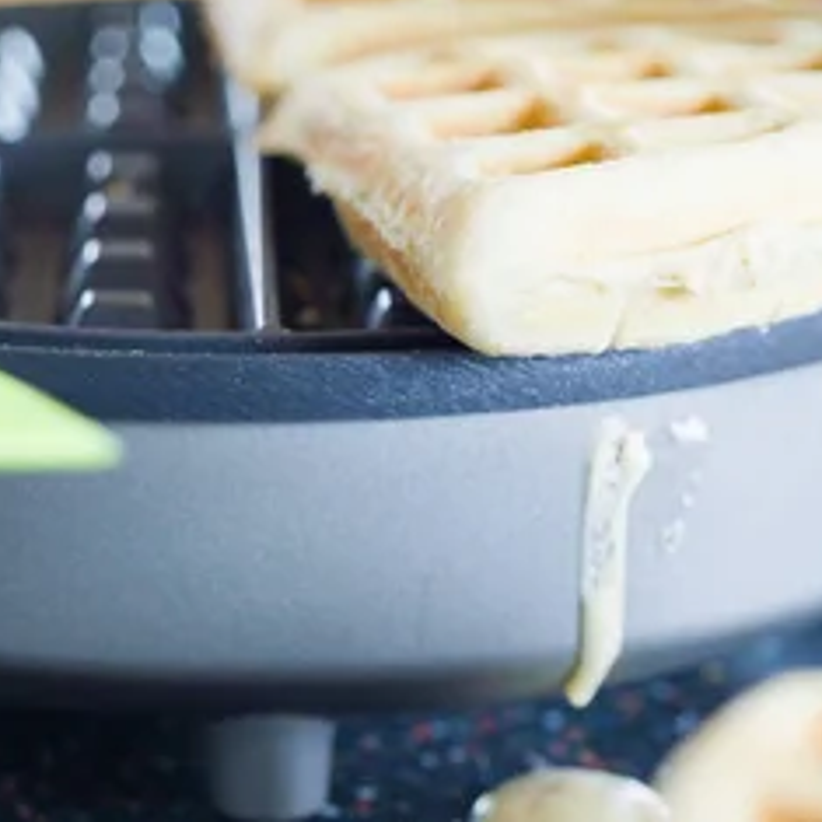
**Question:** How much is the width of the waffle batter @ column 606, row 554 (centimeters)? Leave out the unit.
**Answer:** 0.7

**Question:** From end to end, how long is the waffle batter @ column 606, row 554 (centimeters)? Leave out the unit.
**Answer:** 3.8

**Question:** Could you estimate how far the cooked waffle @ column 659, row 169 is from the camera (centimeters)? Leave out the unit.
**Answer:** 49.0

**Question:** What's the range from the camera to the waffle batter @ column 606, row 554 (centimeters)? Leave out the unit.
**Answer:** 48.0

